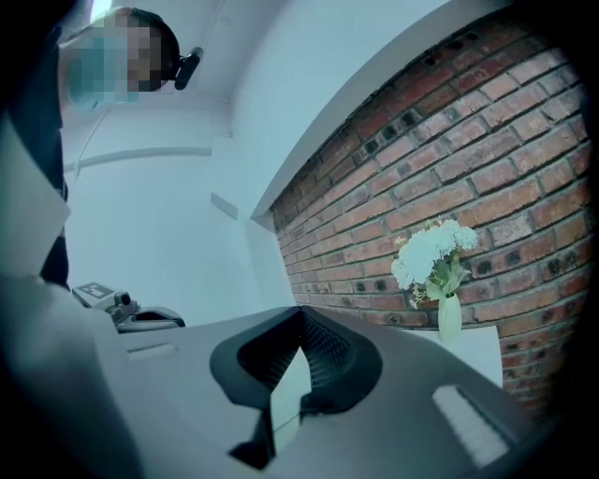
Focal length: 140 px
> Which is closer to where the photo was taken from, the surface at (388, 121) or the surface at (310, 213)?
surface at (388, 121)
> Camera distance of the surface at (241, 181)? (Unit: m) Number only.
0.853
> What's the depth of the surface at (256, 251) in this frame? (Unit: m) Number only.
0.827
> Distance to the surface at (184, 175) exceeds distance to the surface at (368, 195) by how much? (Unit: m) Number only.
0.391
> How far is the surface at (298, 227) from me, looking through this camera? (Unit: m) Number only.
0.706
